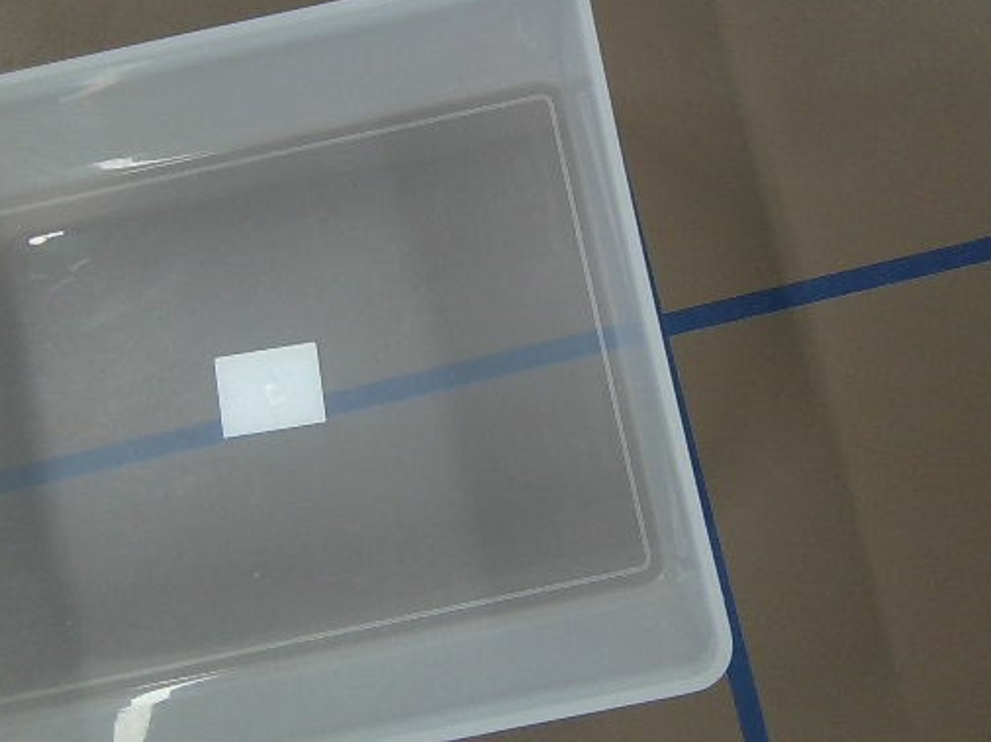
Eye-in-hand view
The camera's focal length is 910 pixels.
The real-world width of the white label is close to 0.044 m.
